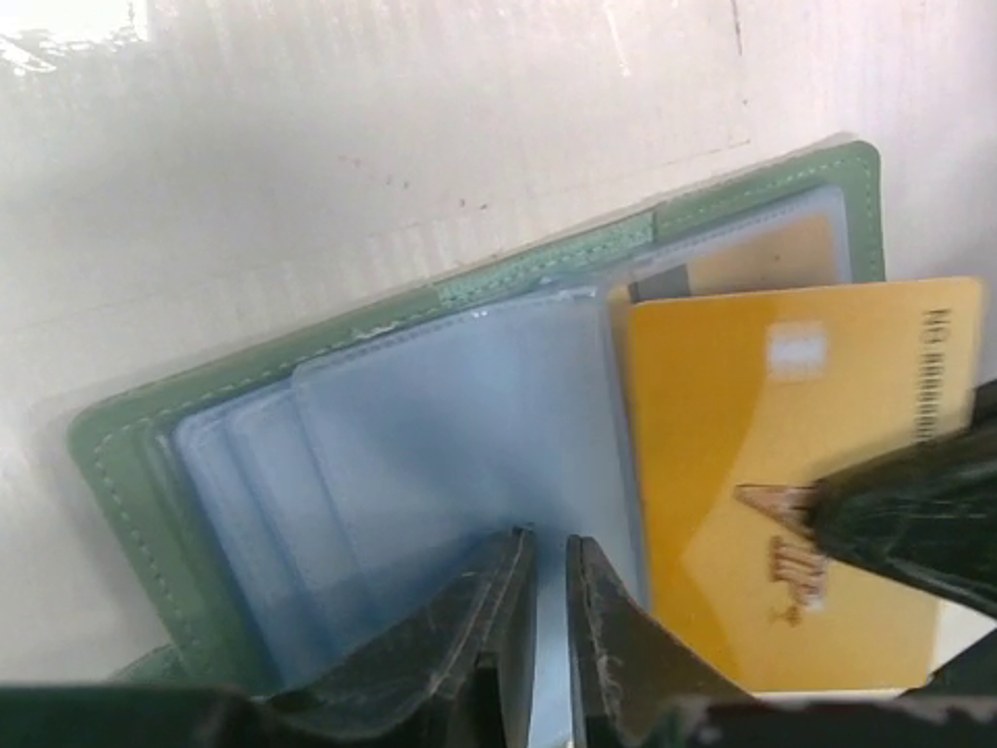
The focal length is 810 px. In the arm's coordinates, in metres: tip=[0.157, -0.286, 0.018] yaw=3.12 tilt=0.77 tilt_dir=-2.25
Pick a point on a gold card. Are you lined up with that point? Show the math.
Gold card: pixel (761, 390)
Spot straight below the gripper: (537, 537)
Offset right in the picture ≈ 0.034 m
Offset up in the picture ≈ 0.029 m
Picture right, in the arm's axes = (cos(yaw), sin(yaw)) = (cos(3.12), sin(3.12)) = (-1.000, 0.022)
Picture up, in the arm's axes = (-sin(yaw), cos(yaw)) = (-0.022, -1.000)
Move = offset right × picture right + offset up × picture up = 0.034 × (-1.000, 0.022) + 0.029 × (-0.022, -1.000) = (-0.035, -0.028) m
Target = tip + move = (0.157, -0.286) + (-0.035, -0.028) = (0.122, -0.314) m
Distance to move = √((-0.035)² + (-0.028)²) = 0.045 m
Lined up (within 0.02 m)? 0.045 ≥ 0.02, so no
